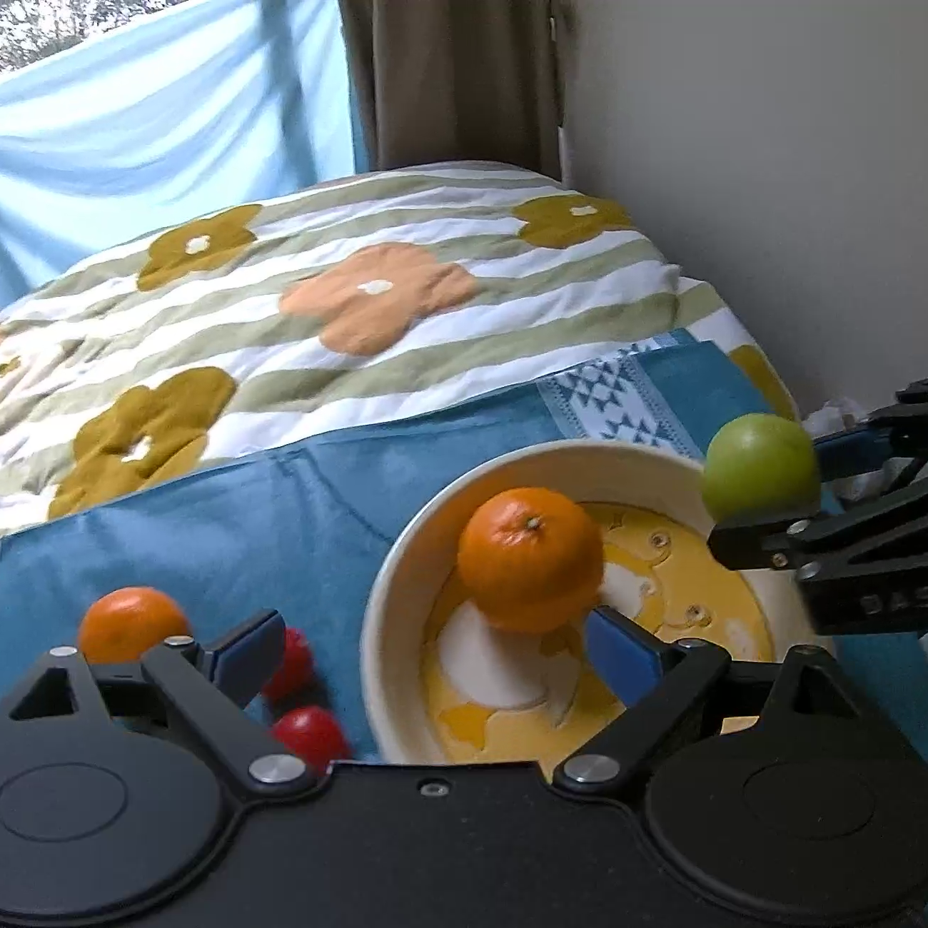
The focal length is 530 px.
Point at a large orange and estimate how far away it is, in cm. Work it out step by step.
Pixel: (529, 559)
Opposite edges: (457, 560), (603, 560)
Size in the image = 603 - 457 = 146 px
True size: about 5.8 cm
Depth = focal length * true size / size in the image = 530 * 5.8 / 146 = 21.1 cm
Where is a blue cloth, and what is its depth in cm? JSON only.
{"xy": [200, 108], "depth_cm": 100.1}
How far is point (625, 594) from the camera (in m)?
0.23
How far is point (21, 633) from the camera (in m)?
0.24
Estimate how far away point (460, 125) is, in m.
1.12
